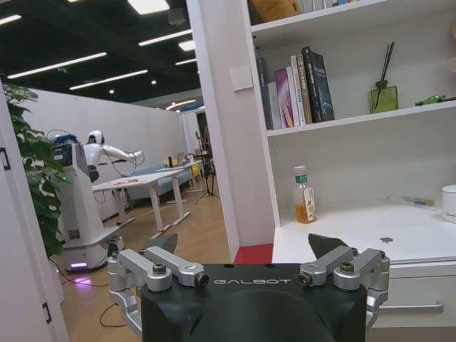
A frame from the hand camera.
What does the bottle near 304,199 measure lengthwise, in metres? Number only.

0.206

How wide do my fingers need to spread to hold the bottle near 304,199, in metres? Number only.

0.066

